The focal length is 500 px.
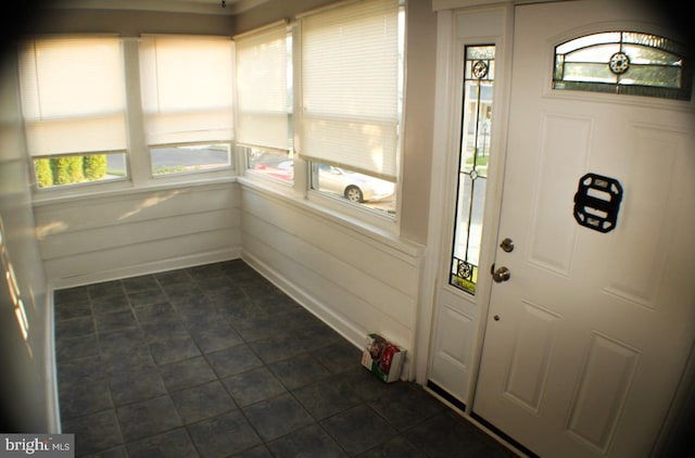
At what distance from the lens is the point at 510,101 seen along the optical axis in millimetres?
2400

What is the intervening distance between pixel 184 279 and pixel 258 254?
2.47 feet

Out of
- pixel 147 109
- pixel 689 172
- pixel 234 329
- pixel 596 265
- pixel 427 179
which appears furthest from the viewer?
pixel 147 109

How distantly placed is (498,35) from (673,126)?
907 millimetres

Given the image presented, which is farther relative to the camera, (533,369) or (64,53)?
(64,53)

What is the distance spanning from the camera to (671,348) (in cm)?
193

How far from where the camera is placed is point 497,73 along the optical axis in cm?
242

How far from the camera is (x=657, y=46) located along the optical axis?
184 centimetres

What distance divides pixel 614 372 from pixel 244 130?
389 centimetres

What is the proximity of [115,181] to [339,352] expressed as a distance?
2.79 m

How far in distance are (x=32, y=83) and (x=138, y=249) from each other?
1692mm

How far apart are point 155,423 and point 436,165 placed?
2.13 m

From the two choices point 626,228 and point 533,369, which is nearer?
point 626,228

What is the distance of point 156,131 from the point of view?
15.8 ft

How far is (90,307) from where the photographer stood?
425cm

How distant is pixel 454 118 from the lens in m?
2.67

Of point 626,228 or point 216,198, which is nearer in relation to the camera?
point 626,228

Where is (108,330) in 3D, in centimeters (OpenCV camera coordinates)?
(-183, 78, 386)

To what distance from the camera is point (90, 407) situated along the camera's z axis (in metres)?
2.95

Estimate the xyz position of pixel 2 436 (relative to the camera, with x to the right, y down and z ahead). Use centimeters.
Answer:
(-72, 43, 105)

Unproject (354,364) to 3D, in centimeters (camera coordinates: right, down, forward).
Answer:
(5, 92, 344)

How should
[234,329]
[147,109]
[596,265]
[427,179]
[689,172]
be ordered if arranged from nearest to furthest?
1. [689,172]
2. [596,265]
3. [427,179]
4. [234,329]
5. [147,109]

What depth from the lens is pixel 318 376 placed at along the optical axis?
330cm
